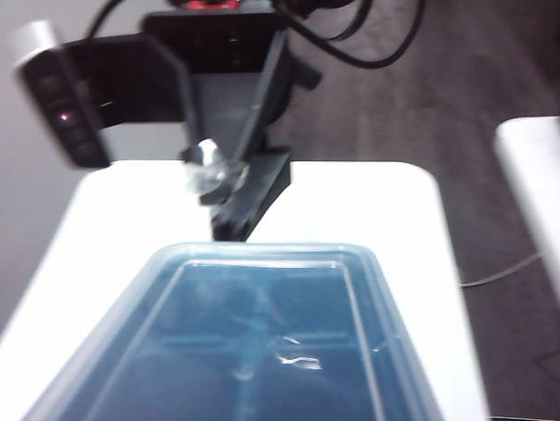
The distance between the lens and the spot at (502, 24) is 9.3 ft.
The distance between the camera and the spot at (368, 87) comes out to 7.8 ft.
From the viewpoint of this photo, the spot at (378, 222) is 1.6 ft away.
